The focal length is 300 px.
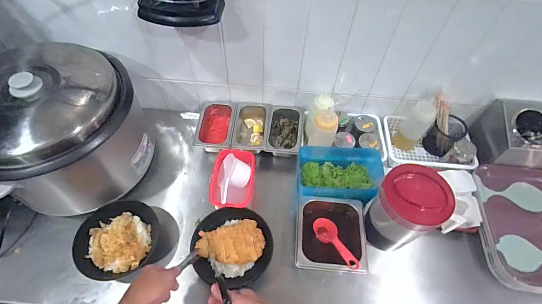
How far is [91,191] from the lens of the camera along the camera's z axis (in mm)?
799

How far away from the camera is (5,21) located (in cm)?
78.3

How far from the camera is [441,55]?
30.57 inches

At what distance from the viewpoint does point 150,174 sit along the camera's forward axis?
0.902 metres

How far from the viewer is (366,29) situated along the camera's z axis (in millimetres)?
705

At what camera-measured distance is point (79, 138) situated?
628 millimetres

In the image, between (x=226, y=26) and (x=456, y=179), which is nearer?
(x=226, y=26)

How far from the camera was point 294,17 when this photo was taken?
2.311ft

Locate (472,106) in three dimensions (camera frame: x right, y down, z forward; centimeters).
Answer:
(63.9, -14.4, 94.8)

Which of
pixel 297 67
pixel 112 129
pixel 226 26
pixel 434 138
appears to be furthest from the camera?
pixel 434 138

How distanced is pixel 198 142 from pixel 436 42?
0.675 meters

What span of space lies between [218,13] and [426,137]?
2.398 feet

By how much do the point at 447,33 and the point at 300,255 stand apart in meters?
0.633

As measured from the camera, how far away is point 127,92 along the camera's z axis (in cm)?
68.9

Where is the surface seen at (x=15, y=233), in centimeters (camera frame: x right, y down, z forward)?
(-63.6, 20.5, 74.7)

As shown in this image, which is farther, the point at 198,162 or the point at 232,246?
the point at 198,162

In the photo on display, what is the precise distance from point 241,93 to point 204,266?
1.660 ft

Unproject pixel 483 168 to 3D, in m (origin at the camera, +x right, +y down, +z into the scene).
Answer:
(0.602, 0.047, 0.849)

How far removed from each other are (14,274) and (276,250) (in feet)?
2.148

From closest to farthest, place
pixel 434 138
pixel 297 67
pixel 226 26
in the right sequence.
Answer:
pixel 226 26
pixel 297 67
pixel 434 138

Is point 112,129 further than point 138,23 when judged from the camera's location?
No

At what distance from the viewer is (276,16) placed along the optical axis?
704mm

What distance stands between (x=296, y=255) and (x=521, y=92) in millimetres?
833
